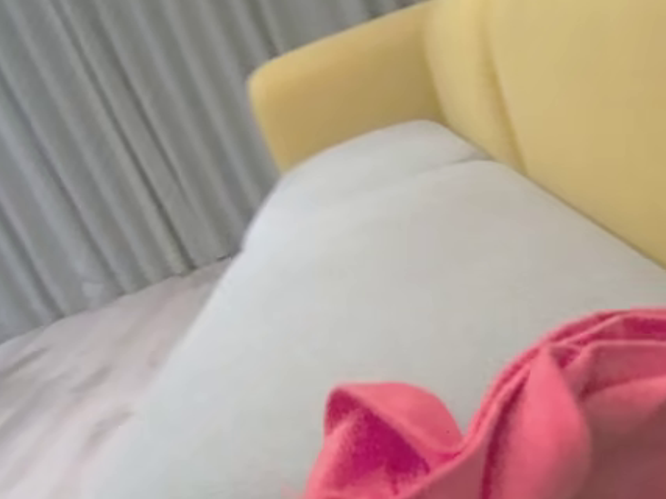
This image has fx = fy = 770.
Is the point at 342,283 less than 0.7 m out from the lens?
Nope
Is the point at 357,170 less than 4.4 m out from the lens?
Yep
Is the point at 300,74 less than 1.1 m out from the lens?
Nope
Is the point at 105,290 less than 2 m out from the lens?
Nope
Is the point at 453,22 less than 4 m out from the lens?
Yep
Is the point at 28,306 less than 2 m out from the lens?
Nope
